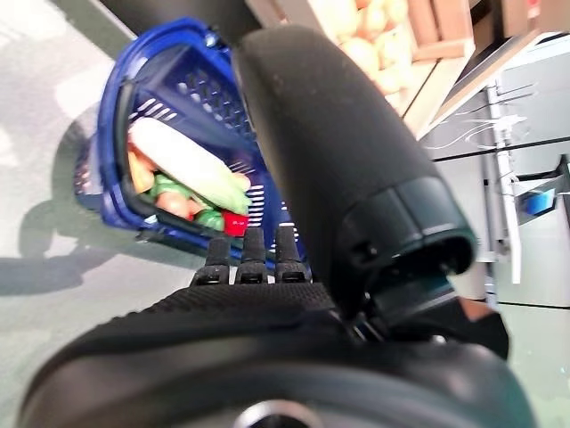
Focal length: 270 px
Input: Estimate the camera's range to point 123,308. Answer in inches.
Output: 22.9 inches
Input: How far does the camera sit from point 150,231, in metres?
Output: 0.302 metres
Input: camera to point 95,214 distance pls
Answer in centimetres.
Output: 55.2 centimetres
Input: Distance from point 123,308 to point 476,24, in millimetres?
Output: 1020 millimetres
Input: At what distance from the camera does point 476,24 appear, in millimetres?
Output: 616 millimetres
